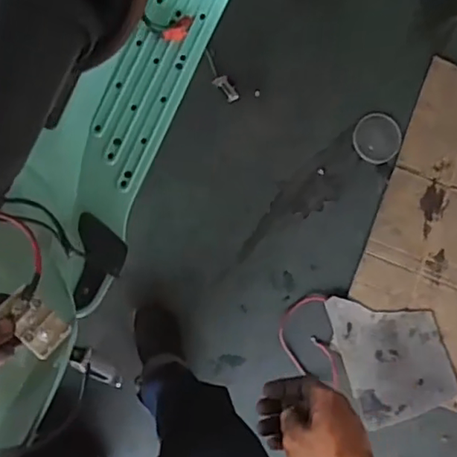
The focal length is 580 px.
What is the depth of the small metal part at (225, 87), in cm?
131.1
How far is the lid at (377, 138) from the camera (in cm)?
140.3
